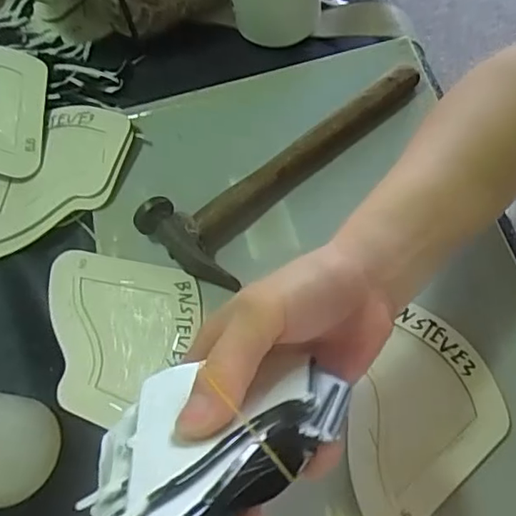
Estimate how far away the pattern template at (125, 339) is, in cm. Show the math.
Opposite edges: (104, 255), (104, 428)
True span ≈ 11.9 cm
Span in pixels = 428 - 255 = 173 px
Focal length ≈ 560 px
Distance = focal length × true span / span in pixels = 560 × 11.9 / 173 = 38.5 cm
